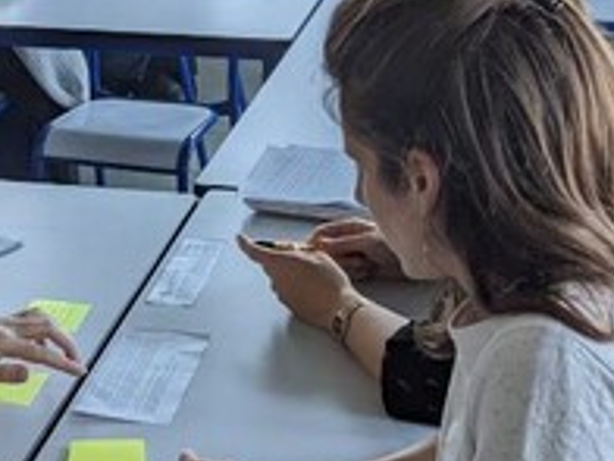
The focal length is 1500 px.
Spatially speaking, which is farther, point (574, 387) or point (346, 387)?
point (346, 387)

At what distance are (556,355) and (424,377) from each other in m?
0.55

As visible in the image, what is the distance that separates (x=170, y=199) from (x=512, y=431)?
1.23 m

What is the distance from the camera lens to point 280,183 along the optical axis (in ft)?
7.11

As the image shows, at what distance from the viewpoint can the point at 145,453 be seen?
4.88 ft

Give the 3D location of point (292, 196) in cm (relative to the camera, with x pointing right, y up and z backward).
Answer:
(-2, 5, -211)

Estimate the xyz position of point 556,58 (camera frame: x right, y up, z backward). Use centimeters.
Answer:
(18, 12, -108)

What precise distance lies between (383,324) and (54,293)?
437 millimetres

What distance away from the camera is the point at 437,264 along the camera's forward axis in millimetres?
1134

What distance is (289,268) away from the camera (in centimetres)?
179

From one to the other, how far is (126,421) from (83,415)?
5cm

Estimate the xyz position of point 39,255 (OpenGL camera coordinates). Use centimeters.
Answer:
(-36, -3, -198)

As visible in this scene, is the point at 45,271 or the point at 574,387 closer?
the point at 574,387

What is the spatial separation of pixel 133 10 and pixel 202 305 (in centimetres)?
157

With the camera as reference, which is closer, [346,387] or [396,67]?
[396,67]

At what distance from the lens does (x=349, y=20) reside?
3.78 ft

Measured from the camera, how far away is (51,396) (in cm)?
161

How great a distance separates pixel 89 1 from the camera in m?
3.34

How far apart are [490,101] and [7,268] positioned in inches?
40.3

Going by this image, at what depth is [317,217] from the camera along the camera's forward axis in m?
2.08

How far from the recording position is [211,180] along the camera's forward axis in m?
2.24
